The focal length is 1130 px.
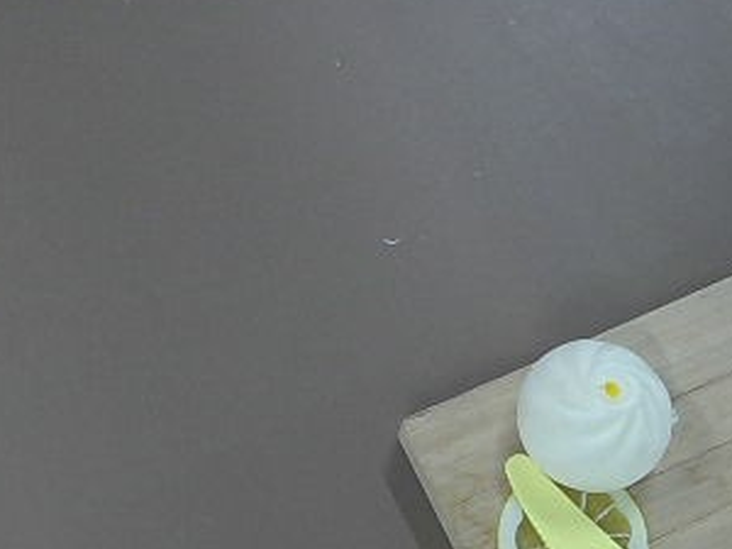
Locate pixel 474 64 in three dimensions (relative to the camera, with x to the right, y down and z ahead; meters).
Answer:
(0.050, -0.096, 0.537)

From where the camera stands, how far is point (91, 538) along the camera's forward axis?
431mm

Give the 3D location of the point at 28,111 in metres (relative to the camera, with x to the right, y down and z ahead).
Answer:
(-0.149, -0.071, 0.515)

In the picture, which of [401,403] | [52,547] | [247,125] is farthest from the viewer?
[247,125]

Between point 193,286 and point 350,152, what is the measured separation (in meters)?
0.094

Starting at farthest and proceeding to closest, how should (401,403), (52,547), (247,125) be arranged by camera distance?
(247,125) → (401,403) → (52,547)

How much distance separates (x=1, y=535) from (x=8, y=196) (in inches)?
5.85

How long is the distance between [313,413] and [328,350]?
0.094 feet

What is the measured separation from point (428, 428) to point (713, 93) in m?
0.221

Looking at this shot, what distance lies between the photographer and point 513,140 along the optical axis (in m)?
0.520

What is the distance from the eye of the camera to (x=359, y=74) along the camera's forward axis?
532mm

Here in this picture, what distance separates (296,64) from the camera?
533mm

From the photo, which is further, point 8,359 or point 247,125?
point 247,125

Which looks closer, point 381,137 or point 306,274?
point 306,274

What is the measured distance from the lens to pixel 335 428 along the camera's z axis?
1.492 feet

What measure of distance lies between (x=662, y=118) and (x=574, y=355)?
15.8 centimetres

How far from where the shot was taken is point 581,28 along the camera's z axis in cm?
55.0

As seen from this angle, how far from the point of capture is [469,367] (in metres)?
0.469

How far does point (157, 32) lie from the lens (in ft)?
1.762

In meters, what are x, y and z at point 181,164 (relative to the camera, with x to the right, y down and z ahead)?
(-0.080, -0.047, 0.507)

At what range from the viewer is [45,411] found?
45.3 cm

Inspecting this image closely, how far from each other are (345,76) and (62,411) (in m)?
0.198
